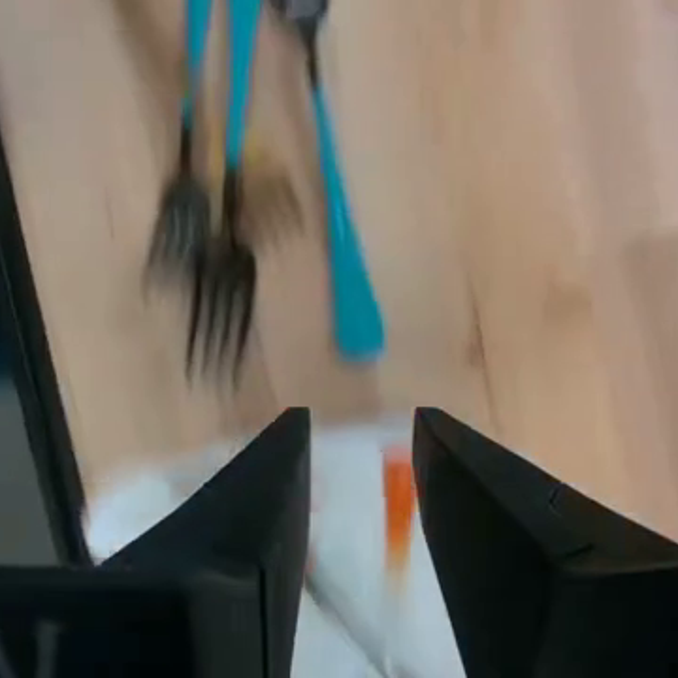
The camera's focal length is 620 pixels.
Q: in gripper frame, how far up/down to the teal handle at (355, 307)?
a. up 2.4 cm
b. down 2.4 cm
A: b
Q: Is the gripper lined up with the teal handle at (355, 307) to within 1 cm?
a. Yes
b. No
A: b
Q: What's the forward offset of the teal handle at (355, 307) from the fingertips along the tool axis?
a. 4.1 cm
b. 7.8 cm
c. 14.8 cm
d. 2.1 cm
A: c
